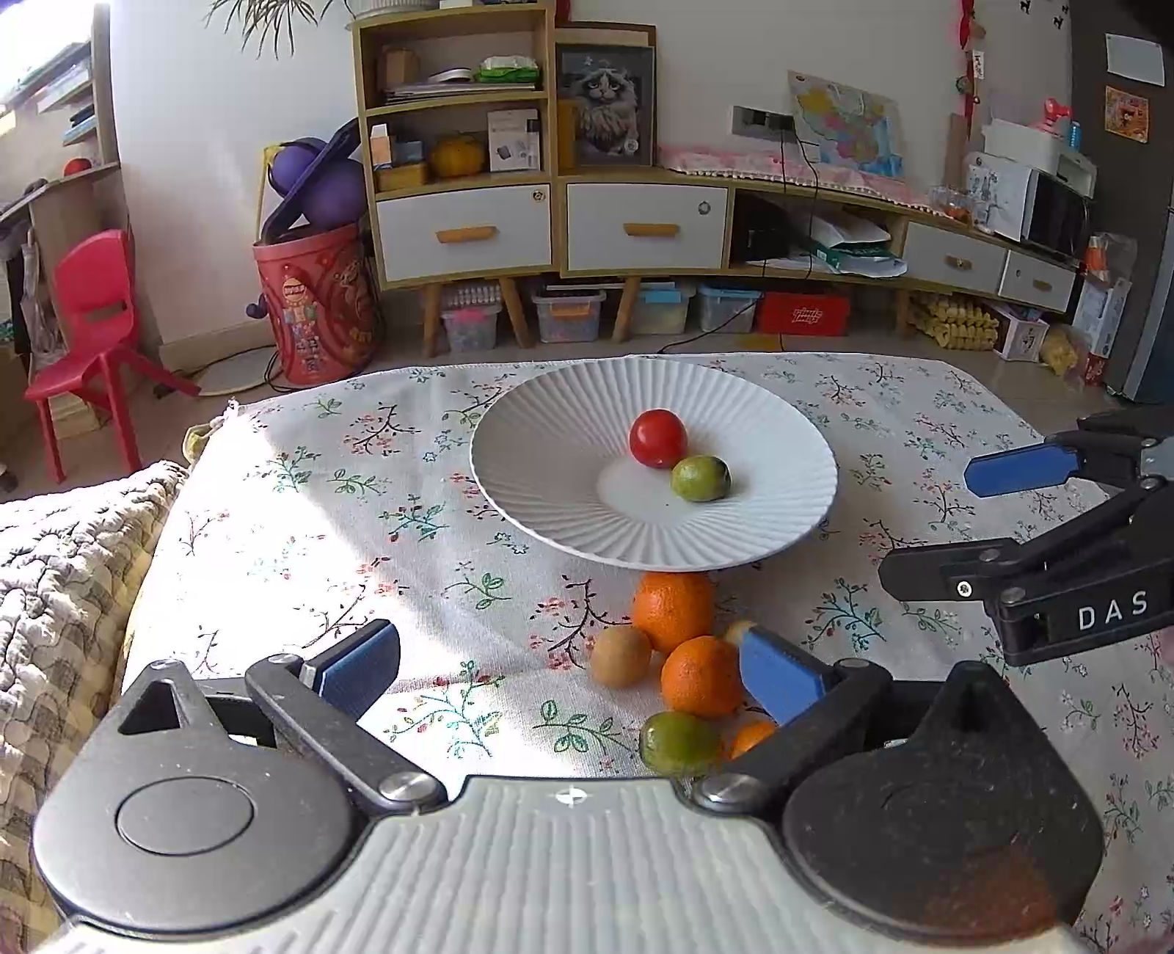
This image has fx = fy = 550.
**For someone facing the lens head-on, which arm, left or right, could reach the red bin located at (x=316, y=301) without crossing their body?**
right

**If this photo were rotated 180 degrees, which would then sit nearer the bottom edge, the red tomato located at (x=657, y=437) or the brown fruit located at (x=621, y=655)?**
the red tomato

